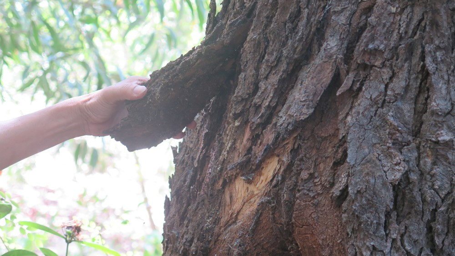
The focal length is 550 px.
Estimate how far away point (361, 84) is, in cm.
68.8
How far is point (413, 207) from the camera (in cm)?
64.5
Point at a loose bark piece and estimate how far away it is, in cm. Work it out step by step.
Location: (182, 88)
Edges: (123, 144), (253, 6)
Span in pixels = √((253 - 123)² + (144 - 6)²) = 190 px
Actual span ≈ 28.5 cm
Distance = focal length × actual span / span in pixels = 550 × 28.5 / 190 = 82.5 cm
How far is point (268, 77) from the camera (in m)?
0.756
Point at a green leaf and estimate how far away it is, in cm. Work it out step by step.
Location: (41, 227)
Edges: (19, 221), (64, 236)
Span in pixels = √((64 - 19)² + (236 - 221)²) = 47 px
Actual span ≈ 7.6 cm
Distance = focal length × actual span / span in pixels = 550 × 7.6 / 47 = 88.9 cm
